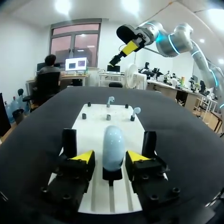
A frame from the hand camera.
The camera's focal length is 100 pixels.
Could you check which is nearer to the camera, the pale blue earbud case @ (113, 142) or the white board @ (93, 114)?
pale blue earbud case

Which is the more distant of the spot at (100, 57) and the spot at (113, 106)?
spot at (100, 57)

Is the spot at (95, 178) at a shallower depth than the spot at (85, 35)? (yes/no)
yes

Measured from the camera, is the spot at (91, 141) farther than the spot at (151, 88)? (yes/no)
no

distance camera the spot at (94, 189)
(Unit: cm) Just the number.
8.5

Give the 3D distance separating the spot at (85, 35) and the spot at (94, 189). (Unit: cm) Just the number.
329.1

